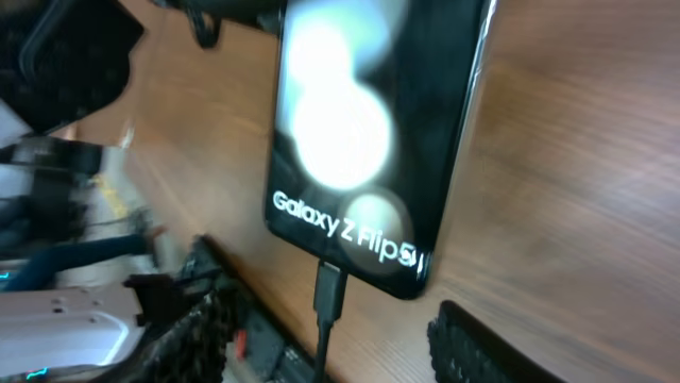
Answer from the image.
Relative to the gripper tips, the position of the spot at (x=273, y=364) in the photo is lower.
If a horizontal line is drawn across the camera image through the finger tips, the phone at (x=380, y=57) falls above it.
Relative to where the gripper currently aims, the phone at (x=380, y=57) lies 1.2 centimetres right and 6.5 centimetres up.
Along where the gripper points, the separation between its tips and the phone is 3.2 centimetres.
